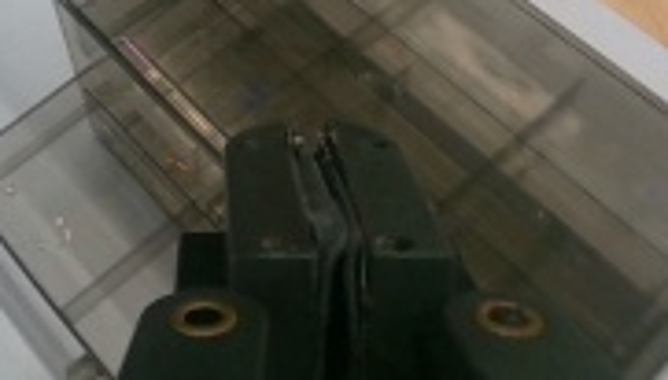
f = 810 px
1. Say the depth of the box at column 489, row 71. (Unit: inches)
12.0 in
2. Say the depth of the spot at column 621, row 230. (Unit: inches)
10.7 in
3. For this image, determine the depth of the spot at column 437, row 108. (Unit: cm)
29.9 cm
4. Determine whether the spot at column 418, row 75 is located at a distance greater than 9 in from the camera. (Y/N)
Y
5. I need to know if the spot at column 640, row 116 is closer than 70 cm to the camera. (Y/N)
Y
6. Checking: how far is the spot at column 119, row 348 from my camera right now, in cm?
33.6 cm
